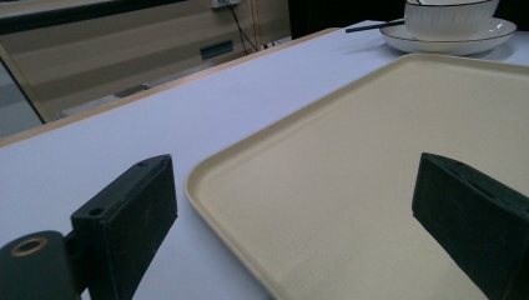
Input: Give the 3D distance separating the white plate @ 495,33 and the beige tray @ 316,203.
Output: roughly 16.3 in
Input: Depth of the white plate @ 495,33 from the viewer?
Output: roughly 15.3 in
